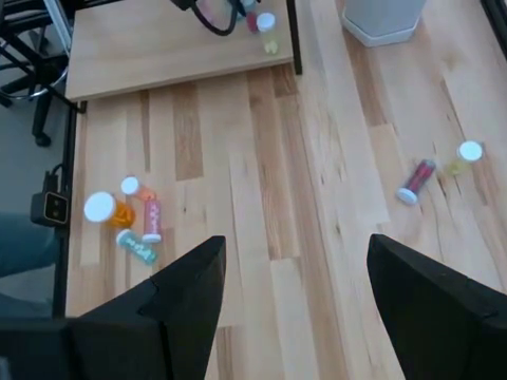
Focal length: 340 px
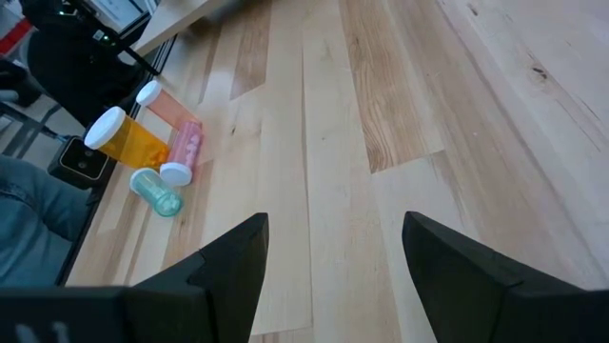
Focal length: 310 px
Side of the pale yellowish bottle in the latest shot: left.
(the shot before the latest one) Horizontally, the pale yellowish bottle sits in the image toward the right.
